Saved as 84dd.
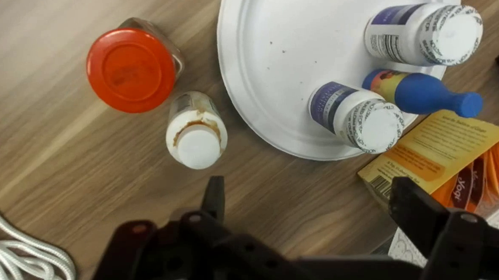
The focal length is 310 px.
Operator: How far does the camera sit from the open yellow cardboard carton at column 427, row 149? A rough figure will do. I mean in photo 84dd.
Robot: 30 centimeters
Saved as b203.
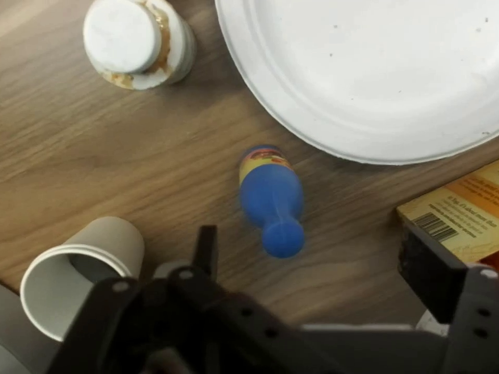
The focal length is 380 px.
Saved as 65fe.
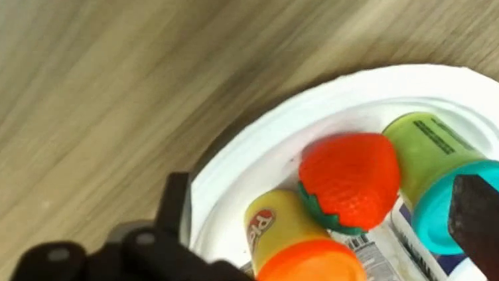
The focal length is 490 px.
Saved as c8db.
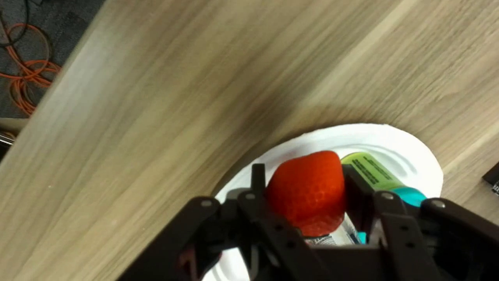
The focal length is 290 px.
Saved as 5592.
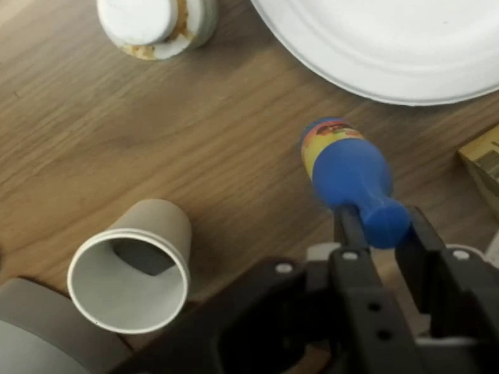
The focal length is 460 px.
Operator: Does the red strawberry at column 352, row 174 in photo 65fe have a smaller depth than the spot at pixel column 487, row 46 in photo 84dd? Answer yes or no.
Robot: yes
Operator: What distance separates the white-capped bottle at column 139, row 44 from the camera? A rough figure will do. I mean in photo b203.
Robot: 14 centimeters
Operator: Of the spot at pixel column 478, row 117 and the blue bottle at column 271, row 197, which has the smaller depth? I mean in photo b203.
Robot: the blue bottle at column 271, row 197
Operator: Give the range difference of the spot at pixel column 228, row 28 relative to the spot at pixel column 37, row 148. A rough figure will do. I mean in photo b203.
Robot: -3 centimeters
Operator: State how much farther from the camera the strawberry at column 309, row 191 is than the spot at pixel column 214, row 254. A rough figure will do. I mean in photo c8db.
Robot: 2 centimeters
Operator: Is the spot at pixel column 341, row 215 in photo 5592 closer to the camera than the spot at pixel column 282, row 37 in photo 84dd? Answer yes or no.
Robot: yes
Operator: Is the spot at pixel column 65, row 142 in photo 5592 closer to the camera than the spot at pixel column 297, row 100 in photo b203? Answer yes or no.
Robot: no
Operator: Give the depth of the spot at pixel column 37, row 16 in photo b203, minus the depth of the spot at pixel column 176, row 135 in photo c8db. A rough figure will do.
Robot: 4 centimeters
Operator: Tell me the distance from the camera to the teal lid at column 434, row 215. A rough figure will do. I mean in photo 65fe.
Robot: 22 centimeters
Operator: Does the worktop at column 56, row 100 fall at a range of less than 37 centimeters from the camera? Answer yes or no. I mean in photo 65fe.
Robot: yes
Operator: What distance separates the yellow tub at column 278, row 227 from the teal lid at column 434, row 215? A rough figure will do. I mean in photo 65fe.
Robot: 7 centimeters
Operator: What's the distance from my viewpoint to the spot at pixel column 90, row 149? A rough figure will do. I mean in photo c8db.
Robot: 17 centimeters
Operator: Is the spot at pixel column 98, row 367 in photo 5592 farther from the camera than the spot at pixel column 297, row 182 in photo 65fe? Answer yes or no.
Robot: yes
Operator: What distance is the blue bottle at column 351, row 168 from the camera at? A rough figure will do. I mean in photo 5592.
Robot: 17 centimeters
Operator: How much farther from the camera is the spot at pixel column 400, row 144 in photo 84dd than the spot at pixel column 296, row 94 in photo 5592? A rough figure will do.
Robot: 5 centimeters
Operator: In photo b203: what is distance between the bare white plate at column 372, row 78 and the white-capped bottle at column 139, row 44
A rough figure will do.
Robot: 15 centimeters
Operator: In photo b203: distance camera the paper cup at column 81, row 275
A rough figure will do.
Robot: 25 centimeters
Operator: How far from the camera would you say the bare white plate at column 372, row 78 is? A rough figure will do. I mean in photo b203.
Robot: 24 centimeters
